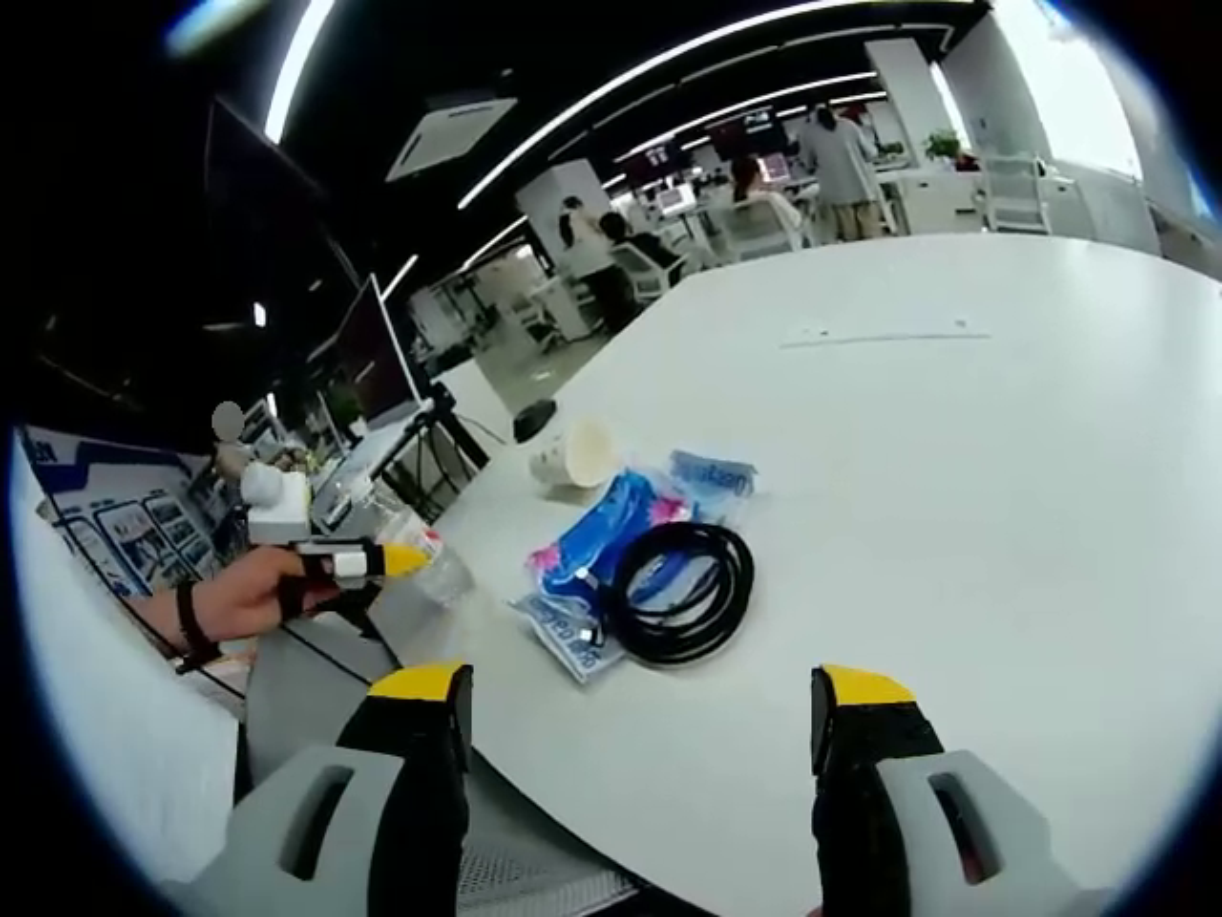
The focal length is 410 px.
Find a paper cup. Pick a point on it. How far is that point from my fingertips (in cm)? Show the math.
Where the fingertips would meet: pixel (665, 643), depth ~ 12.8 cm
Paper cup: pixel (575, 457), depth ~ 43.3 cm
Forward = object depth - fingertip depth = 43.3 - 12.8 = 30.5 cm
Right of the fingertips ~ -7.1 cm
Down from the fingertips ~ -7.8 cm
Total distance = sqrt(forward**2 + right**2 + down**2) = sqrt(30.5**2 + (-7.1)**2 + (-7.8)**2) = 32.3 cm
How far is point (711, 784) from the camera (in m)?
0.173
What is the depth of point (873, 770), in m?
0.053
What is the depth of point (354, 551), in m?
0.295
